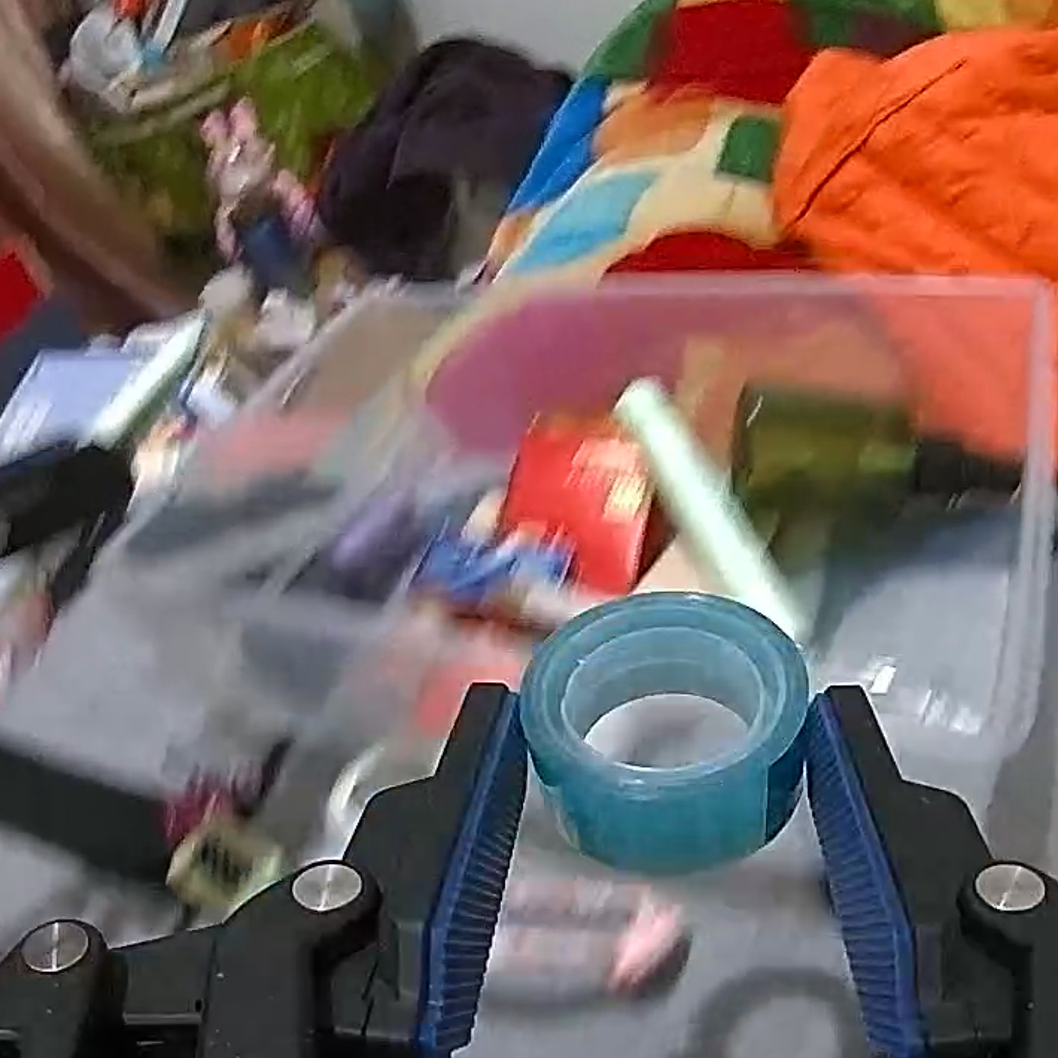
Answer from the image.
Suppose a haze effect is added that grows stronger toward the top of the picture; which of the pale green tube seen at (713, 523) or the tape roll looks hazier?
the pale green tube

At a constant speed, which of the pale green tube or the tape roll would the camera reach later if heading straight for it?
the pale green tube

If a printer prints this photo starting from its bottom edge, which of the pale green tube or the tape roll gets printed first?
the tape roll

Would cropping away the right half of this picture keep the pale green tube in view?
no

